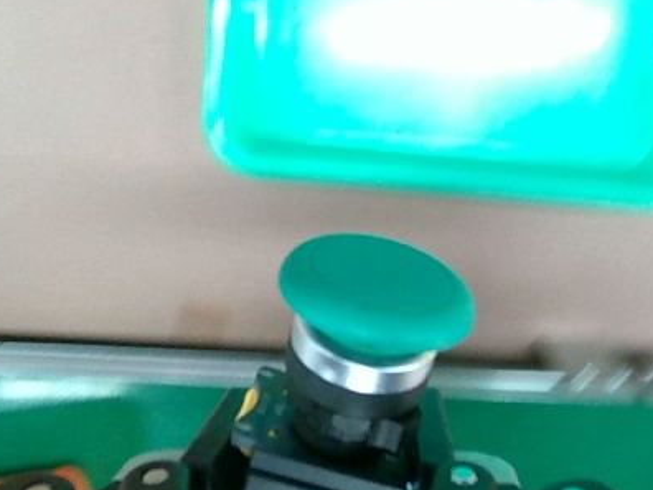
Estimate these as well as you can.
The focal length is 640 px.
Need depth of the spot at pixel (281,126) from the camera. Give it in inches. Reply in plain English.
The spot at pixel (281,126) lies at roughly 13.5 in from the camera.
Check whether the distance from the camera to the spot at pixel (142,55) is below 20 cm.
No
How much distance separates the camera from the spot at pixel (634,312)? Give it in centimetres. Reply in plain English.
From the viewpoint of this photo, the spot at pixel (634,312) is 33.4 cm away.
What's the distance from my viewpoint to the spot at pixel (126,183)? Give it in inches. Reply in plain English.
The camera is separated from the spot at pixel (126,183) by 14.4 in.
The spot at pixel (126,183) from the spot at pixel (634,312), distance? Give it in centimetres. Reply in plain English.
The vector from the spot at pixel (126,183) to the spot at pixel (634,312) has a length of 28.8 cm.
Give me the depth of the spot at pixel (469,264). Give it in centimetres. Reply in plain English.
The spot at pixel (469,264) has a depth from the camera of 34.4 cm.
